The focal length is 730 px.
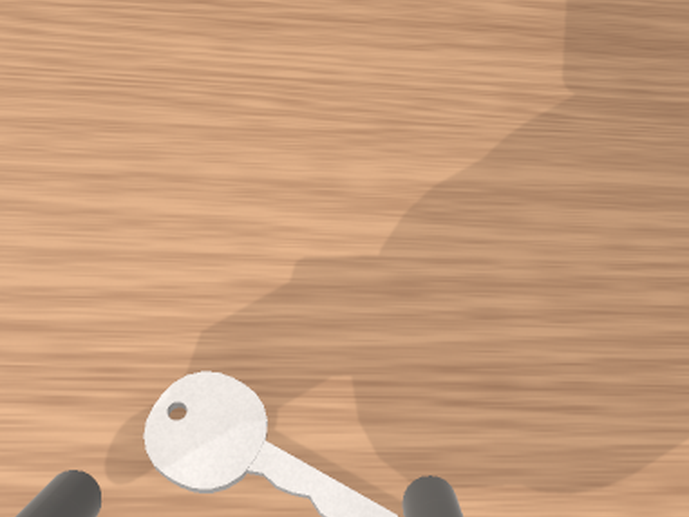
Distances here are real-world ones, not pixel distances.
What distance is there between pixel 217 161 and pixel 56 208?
0.04 metres

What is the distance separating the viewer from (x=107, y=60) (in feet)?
0.67

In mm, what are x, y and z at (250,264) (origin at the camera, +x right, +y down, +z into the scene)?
(-22, 1, 174)

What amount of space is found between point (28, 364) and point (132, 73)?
8.8cm

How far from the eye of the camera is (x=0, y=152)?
0.606 ft

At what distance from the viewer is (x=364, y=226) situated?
0.18m

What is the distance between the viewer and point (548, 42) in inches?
8.90

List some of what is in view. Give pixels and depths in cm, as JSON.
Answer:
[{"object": "key", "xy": [241, 449], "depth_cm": 14.7}]

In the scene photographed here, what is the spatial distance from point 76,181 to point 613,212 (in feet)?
0.46

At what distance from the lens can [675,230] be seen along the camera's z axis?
0.19 metres

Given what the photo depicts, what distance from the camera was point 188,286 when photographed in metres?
0.17

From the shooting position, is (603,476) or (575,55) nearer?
(603,476)

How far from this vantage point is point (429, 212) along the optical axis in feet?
0.61

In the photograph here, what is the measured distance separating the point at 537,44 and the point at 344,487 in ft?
0.49

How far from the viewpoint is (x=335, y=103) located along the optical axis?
0.20 meters

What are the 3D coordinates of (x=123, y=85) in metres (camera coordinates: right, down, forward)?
(-0.060, -0.047, 0.200)
